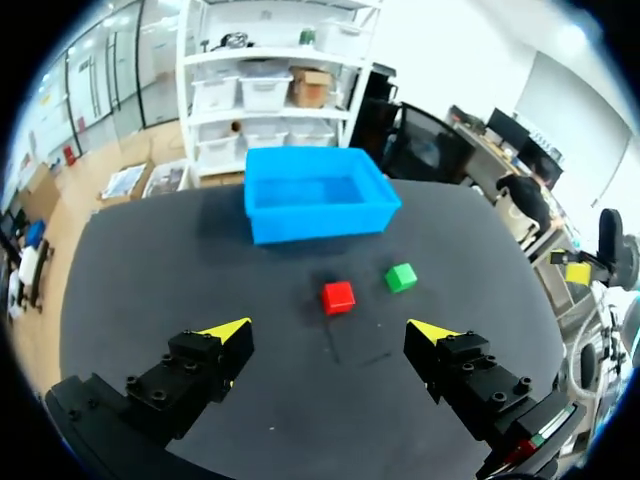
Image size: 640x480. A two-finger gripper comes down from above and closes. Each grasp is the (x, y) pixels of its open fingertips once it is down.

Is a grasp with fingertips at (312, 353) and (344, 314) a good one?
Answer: No

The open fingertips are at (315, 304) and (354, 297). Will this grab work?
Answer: Yes

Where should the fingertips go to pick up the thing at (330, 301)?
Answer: [[328, 328], [341, 275]]

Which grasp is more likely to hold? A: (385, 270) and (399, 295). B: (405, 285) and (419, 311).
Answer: A

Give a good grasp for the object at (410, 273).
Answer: [[376, 284], [419, 277]]

